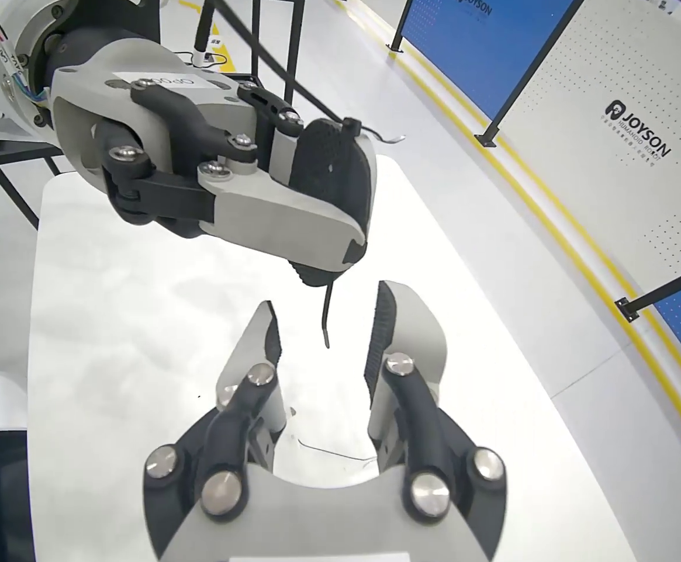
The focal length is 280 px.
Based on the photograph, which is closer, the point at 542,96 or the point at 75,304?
the point at 75,304

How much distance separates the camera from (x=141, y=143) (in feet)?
0.286

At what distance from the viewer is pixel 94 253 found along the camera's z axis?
12.75 inches

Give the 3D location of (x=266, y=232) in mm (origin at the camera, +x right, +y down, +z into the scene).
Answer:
(-25, -14, 90)

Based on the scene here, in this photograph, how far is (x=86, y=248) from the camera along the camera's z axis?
325 millimetres

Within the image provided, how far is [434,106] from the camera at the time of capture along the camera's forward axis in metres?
2.132

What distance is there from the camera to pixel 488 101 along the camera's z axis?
185.0 centimetres

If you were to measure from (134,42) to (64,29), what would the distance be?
1.38 inches

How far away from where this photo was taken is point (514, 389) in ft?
1.254

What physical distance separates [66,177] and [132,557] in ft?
1.491

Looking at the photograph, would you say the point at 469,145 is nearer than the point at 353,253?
No

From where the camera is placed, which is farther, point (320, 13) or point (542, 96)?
point (320, 13)

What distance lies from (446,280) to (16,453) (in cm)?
72.9

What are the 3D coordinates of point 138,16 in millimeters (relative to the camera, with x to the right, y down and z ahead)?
(-95, -125, 124)

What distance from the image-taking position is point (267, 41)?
200.0 centimetres

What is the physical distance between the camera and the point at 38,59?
102 mm

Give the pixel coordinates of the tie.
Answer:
[327, 301]

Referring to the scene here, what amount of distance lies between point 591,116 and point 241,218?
6.626 ft
